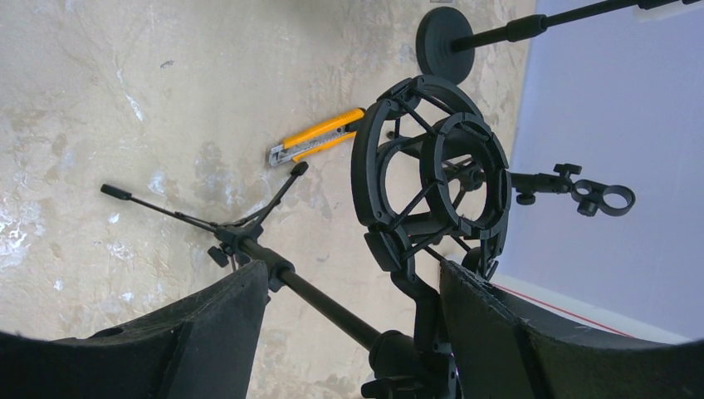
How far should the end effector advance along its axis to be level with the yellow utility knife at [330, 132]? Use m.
Along the gripper's pointing direction, the yellow utility knife at [330, 132] lies ahead of the fingertips by 0.269m.
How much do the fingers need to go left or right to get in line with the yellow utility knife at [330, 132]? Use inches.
The side offset from the fingertips to the yellow utility knife at [330, 132] works out to 1.2in left.
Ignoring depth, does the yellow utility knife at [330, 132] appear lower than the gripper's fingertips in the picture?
No.
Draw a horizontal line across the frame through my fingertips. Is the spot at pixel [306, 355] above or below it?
The spot at pixel [306, 355] appears below the fingertips in the frame.
